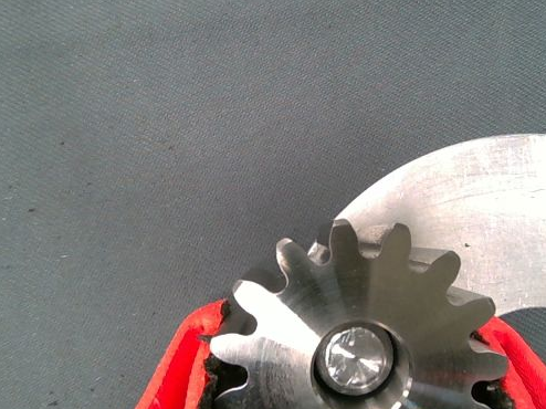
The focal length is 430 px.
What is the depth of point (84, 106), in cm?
11.4
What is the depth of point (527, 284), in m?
0.109
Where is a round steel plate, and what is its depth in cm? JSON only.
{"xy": [515, 229], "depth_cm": 10.9}
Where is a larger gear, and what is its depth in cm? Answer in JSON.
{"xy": [366, 345], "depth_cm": 7.1}
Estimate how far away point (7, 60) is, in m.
0.114
